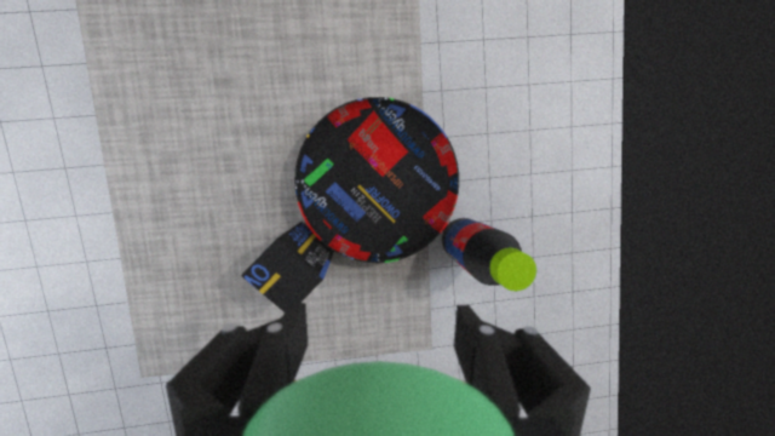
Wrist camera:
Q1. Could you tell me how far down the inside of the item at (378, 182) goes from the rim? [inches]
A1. 1.5 inches

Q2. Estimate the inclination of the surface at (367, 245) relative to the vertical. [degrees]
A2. 47°

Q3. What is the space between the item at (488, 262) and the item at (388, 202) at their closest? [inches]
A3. 0.5 inches

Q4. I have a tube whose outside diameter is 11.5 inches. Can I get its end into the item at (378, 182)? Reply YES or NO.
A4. NO

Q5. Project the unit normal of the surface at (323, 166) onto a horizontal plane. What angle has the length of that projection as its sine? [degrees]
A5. 33°

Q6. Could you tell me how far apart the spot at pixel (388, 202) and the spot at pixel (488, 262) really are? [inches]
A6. 5.1 inches

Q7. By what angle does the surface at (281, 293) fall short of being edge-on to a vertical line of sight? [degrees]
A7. 90°

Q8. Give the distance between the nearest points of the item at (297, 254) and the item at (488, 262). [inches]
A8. 4.7 inches

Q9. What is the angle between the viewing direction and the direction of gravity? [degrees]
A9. 9°

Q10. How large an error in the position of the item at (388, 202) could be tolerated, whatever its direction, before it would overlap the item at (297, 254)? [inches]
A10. 0.3 inches

